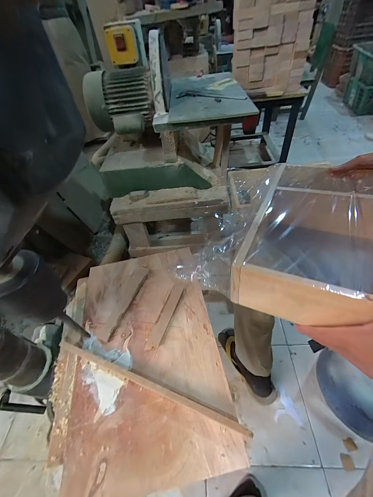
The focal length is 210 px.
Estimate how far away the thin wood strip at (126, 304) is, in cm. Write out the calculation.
Opposite edges: (145, 267), (101, 339)
Actual size ≈ 17.5 cm
Apparent size = √((145 − 101)² + (339 − 267)²) = 84 px
Depth = focal length × actual size / apparent size = 210 × 17.5 / 84 = 43.8 cm
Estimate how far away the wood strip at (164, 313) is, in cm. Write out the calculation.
Opposite edges: (181, 284), (149, 350)
Actual size ≈ 14.3 cm
Apparent size = √((181 − 149)² + (350 − 284)²) = 73 px
Depth = focal length × actual size / apparent size = 210 × 14.3 / 73 = 41.1 cm
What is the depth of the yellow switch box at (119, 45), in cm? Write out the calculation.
Opposite edges: (118, 25), (126, 66)
Actual size ≈ 13.7 cm
Apparent size = √((126 − 118)² + (66 − 25)²) = 42 px
Depth = focal length × actual size / apparent size = 210 × 13.7 / 42 = 68.5 cm
